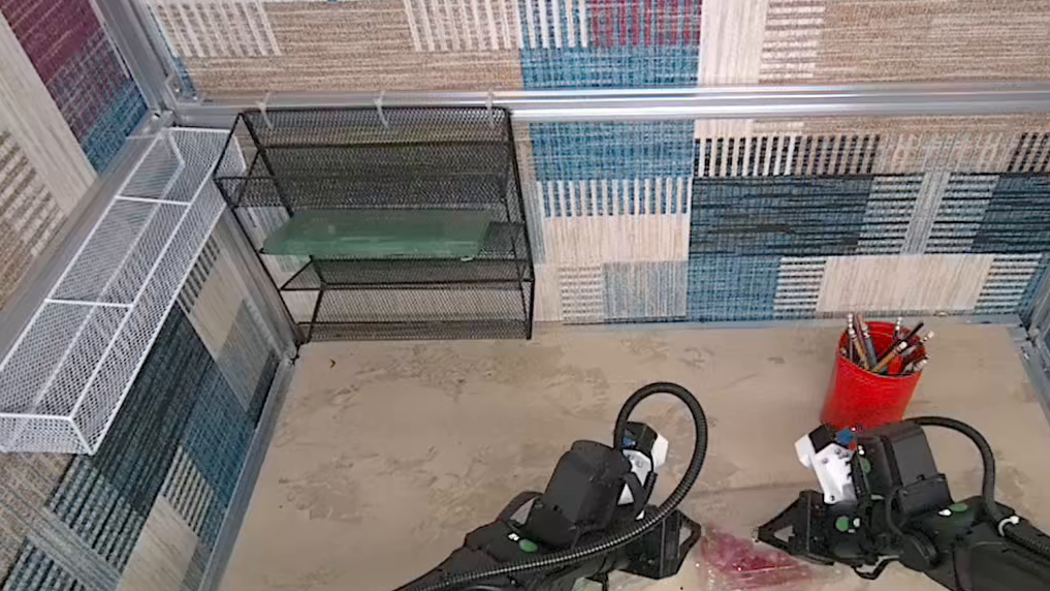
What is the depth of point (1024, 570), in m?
0.581
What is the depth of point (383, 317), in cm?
124.5
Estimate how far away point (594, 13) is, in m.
0.889
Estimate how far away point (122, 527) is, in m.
0.870
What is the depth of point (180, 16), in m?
0.880
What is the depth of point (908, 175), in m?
1.083
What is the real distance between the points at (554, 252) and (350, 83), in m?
0.355
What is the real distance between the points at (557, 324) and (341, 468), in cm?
39.8
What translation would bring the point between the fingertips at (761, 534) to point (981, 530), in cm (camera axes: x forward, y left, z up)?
-25.1, -13.8, 4.5
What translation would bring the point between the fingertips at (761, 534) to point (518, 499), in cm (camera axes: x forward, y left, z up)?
-20.3, 24.4, 6.5
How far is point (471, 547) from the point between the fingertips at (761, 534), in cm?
38.6
